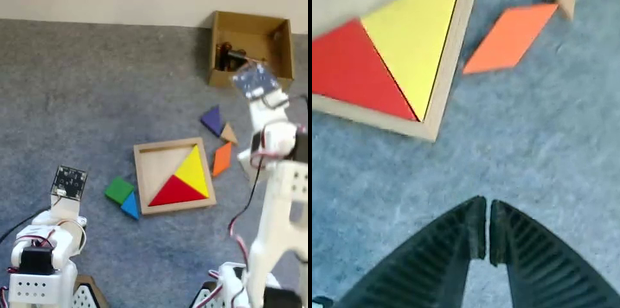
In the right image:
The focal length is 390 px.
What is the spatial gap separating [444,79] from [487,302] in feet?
0.515

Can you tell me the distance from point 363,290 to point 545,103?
19.4 centimetres

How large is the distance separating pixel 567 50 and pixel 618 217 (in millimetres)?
124

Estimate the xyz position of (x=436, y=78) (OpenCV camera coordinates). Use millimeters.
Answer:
(-18, -46, 241)

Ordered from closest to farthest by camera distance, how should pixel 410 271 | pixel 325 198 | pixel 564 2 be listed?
pixel 410 271 < pixel 564 2 < pixel 325 198

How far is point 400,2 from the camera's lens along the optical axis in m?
0.232

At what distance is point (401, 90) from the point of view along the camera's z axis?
9.49 inches

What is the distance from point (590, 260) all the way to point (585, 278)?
203mm

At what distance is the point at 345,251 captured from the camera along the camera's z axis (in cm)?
26.6

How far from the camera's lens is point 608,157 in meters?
0.264

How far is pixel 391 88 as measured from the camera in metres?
0.239

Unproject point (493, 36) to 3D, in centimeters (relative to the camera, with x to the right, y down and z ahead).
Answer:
(1.7, -7.3, 23.8)

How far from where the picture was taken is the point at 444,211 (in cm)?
26.6

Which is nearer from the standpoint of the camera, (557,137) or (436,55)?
(436,55)

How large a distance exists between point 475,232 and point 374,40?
0.161 metres

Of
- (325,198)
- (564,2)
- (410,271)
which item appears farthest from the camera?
(325,198)

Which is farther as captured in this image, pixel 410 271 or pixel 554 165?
pixel 554 165

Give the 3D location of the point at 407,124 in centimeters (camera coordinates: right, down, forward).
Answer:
(-3.5, -1.8, 24.5)

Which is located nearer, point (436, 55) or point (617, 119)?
point (436, 55)

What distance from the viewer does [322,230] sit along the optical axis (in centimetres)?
26.3

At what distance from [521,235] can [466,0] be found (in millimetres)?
172

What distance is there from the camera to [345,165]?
256 millimetres

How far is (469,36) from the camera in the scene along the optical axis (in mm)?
246
